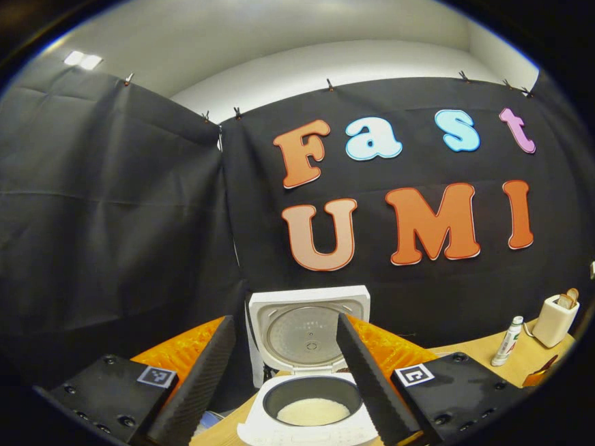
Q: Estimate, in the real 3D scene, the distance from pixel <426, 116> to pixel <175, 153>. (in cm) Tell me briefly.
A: The distance separating pixel <426, 116> and pixel <175, 153> is roughly 112.8 cm.
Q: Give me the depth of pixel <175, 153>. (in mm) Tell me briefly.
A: The range from the camera to pixel <175, 153> is 827 mm.
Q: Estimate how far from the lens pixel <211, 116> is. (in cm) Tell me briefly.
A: Pixel <211, 116> appears at a camera distance of 129.5 cm.
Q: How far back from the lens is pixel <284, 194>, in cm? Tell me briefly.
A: The camera sees pixel <284, 194> at a depth of 98.0 cm.
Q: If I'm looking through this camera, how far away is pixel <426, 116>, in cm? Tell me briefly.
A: Measured from the camera, pixel <426, 116> is 72.3 cm away.
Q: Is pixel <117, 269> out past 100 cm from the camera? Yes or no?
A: no
